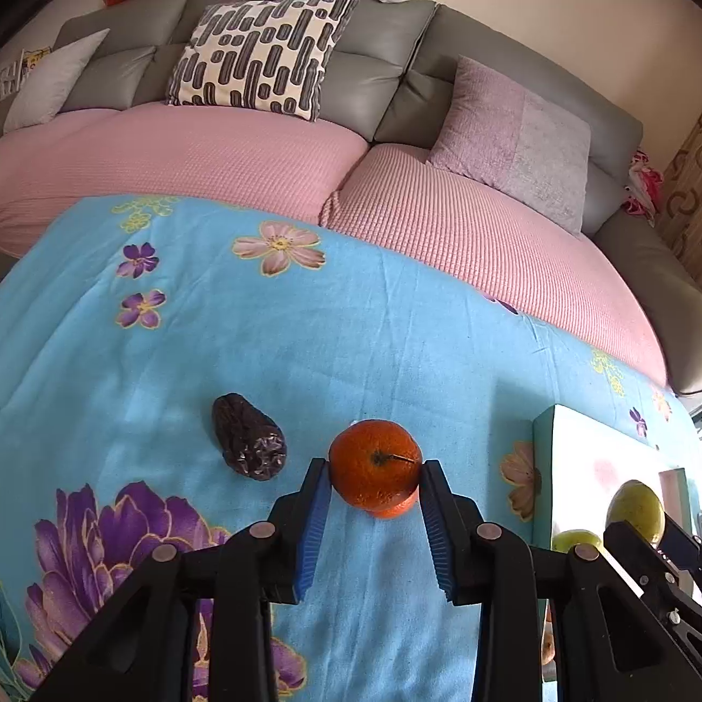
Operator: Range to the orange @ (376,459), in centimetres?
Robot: Somewhere near 11.1 centimetres.
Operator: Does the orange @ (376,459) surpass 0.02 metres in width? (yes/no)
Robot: Yes.
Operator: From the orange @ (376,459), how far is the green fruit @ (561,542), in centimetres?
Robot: About 18.5 centimetres.
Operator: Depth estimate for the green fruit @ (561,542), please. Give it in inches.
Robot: The camera is 7.6 inches from the green fruit @ (561,542).
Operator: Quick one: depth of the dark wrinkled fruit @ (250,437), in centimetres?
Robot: Somewhere near 17.2 centimetres.
